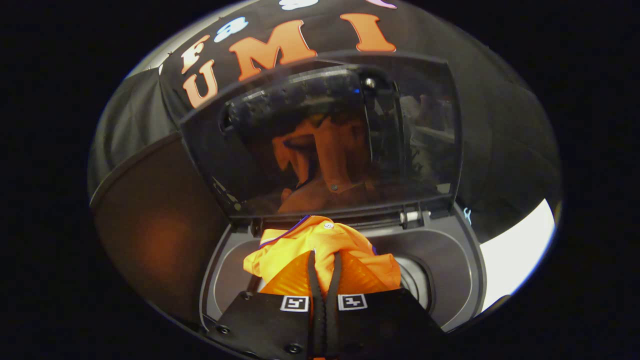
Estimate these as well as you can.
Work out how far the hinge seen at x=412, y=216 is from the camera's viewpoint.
Roughly 199 mm.
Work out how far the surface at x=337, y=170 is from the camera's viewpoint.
Roughly 193 mm.
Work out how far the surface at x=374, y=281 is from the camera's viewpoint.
Roughly 78 mm.
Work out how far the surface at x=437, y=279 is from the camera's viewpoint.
Roughly 150 mm.
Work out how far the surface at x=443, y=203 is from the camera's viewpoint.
Roughly 195 mm.
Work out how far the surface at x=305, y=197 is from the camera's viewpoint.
Roughly 216 mm.
